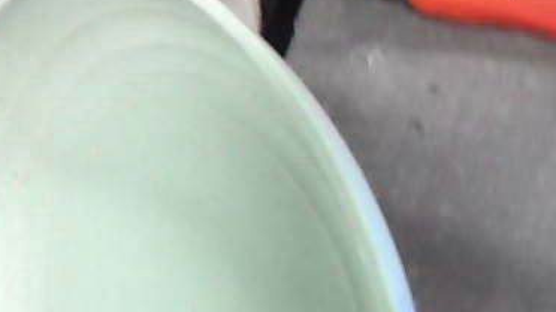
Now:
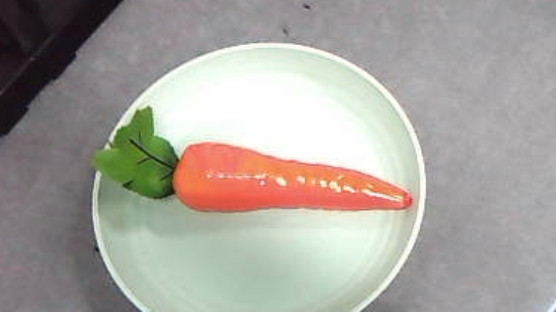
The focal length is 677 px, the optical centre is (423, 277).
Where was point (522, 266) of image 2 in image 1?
out of view
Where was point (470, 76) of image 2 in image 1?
out of view
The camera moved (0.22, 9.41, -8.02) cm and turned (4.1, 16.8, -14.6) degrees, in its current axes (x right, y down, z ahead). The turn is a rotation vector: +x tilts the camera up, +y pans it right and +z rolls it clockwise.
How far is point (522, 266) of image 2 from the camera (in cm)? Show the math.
In image 1: out of view, so can't triangulate
Depth: about 41.8 cm
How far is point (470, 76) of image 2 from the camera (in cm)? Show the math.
In image 1: out of view, so can't triangulate
Depth: about 45.7 cm
